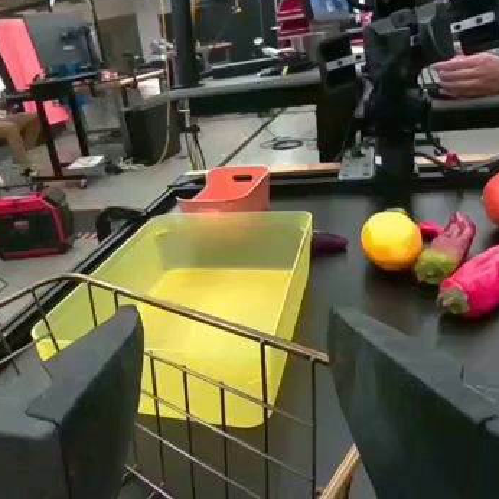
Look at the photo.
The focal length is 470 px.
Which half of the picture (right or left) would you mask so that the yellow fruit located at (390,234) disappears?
Right.
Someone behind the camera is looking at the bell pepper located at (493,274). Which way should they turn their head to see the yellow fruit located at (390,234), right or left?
Left.
